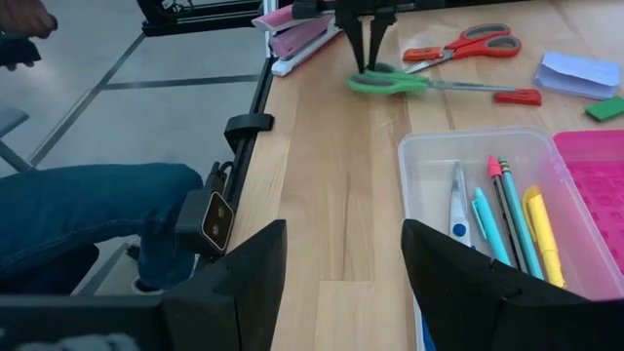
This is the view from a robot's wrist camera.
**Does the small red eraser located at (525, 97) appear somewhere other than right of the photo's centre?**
No.

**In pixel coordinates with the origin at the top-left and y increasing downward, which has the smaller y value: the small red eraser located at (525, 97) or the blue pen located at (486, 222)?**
The small red eraser.

